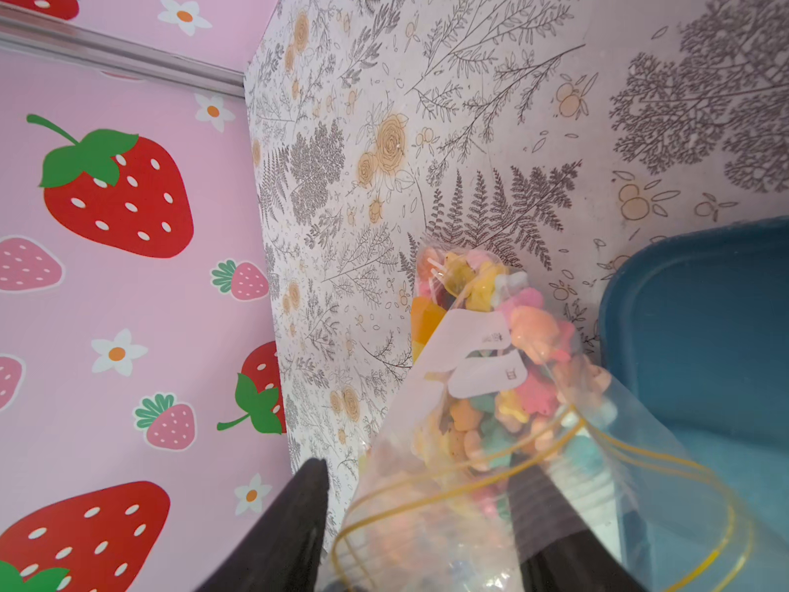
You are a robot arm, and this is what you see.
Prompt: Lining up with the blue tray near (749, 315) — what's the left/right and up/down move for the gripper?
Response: 4.9 in to the right, 0.9 in up.

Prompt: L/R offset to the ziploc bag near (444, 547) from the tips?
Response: 0.2 in to the right.

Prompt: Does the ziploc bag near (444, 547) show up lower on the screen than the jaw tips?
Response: Yes.

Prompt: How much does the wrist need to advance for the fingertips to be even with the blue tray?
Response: 1.8 in.

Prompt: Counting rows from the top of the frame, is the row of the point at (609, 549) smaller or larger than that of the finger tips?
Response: Larger.

